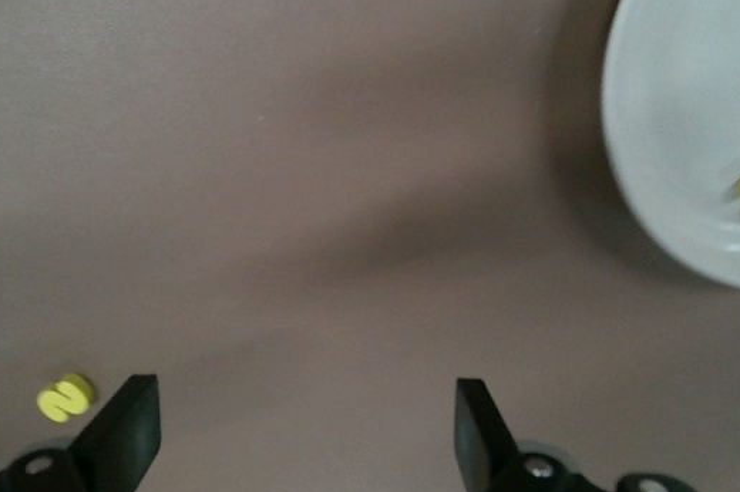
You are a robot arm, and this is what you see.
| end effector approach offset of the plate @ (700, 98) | 3.2 inches. |
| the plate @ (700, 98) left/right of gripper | Right. |
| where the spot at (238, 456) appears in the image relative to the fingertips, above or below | Below. |
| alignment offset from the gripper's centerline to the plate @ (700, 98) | 6.5 inches right; 3.6 inches up. |
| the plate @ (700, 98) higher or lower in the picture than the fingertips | Higher. |
